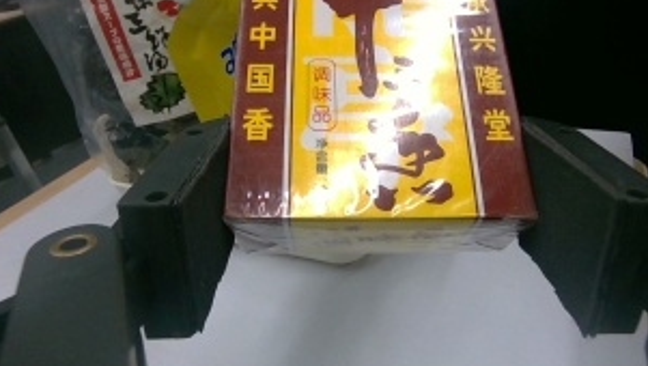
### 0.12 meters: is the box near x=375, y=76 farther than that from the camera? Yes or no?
No

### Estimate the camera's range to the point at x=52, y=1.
Depth: 0.317 meters.

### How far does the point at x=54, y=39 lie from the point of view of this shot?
Approximately 0.328 meters.

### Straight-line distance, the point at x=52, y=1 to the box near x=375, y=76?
Somewhere around 0.315 meters.

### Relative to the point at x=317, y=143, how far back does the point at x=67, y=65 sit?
Depth difference is 0.255 meters.

